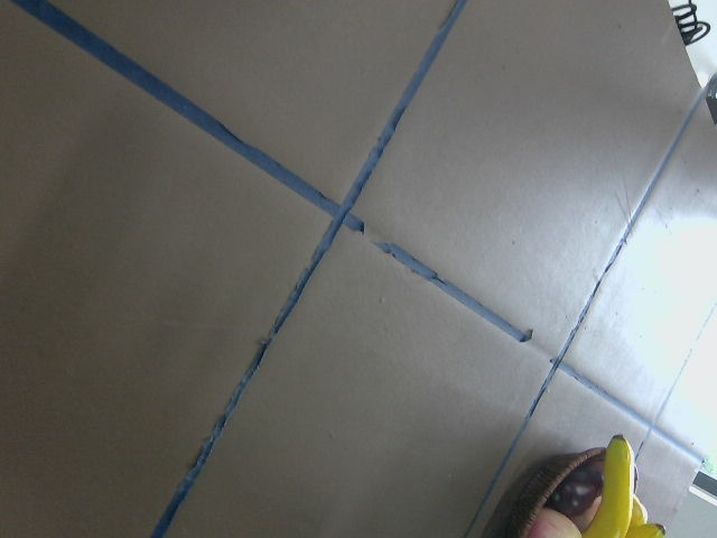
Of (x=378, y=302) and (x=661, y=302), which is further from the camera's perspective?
(x=661, y=302)

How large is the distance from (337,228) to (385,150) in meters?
0.070

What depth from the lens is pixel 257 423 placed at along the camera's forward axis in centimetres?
39.5

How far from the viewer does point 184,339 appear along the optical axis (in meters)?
0.341

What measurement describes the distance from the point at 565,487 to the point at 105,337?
588mm

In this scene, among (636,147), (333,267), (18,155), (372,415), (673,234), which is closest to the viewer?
(18,155)

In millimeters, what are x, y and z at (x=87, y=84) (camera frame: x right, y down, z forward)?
(-141, -97, 270)

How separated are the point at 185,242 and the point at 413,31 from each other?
0.731 feet

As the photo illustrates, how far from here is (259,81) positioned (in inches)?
12.72

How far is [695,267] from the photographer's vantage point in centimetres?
81.2

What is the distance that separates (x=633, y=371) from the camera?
781 millimetres

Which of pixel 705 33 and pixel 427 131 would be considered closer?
pixel 427 131

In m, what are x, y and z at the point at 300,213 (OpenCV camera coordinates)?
(-0.041, -0.041, 0.366)

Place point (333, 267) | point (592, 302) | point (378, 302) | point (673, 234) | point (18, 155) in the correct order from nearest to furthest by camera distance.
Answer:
point (18, 155)
point (333, 267)
point (378, 302)
point (592, 302)
point (673, 234)

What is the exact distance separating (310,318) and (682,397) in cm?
85.5

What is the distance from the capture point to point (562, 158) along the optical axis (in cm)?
52.9

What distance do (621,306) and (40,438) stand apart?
2.196 feet

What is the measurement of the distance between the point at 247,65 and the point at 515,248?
32.3 centimetres

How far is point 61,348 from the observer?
298mm

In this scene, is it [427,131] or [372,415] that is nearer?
[427,131]

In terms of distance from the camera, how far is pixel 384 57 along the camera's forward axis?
37.2 cm

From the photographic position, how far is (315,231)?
0.377 m

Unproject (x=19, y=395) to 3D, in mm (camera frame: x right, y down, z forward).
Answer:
(-191, 69, 292)
